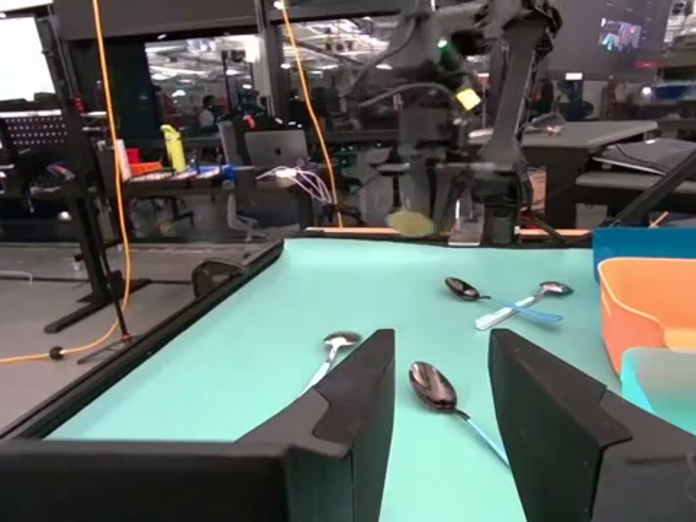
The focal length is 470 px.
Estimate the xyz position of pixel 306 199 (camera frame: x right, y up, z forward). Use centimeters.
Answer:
(-19.4, 30.1, 233.3)

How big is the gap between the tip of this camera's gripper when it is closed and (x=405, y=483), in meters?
0.260

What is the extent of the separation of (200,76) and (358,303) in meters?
3.559

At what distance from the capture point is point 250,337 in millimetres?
544

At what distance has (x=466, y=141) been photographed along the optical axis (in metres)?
0.529

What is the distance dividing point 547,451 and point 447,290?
548mm

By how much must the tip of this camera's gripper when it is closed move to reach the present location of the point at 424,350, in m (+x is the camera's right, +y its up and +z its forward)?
(0.058, -0.072, 0.373)

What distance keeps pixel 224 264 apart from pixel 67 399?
0.291 m

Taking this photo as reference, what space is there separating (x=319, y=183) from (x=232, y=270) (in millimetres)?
1687

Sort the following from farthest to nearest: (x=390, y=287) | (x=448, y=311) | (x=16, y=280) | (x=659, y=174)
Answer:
(x=16, y=280) → (x=659, y=174) → (x=390, y=287) → (x=448, y=311)

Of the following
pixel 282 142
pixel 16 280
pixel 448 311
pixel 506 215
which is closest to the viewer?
pixel 448 311

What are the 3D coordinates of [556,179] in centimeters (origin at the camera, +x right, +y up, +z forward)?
(47.4, 18.7, 102.3)

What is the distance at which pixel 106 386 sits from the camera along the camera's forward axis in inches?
18.49

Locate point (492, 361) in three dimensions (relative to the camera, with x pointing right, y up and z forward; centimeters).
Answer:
(3.2, -2.2, 10.0)

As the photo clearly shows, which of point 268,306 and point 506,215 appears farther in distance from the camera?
point 506,215

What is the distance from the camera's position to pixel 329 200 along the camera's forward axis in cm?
233.7

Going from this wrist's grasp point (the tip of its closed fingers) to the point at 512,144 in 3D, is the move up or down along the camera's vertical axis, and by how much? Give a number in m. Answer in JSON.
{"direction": "up", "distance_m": 0.160}

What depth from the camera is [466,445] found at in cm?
35.3

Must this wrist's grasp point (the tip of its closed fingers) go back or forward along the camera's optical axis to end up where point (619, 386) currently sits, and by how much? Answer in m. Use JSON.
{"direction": "forward", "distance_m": 0.290}

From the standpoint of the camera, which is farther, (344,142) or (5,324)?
(344,142)

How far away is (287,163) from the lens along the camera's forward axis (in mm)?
2424

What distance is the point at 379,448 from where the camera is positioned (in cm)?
7.9

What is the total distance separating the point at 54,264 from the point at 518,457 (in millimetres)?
4274

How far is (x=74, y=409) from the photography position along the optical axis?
1.433ft

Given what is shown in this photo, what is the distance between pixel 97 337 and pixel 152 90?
210.0 centimetres

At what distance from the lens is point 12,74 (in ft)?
11.377

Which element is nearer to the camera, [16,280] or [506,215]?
[506,215]
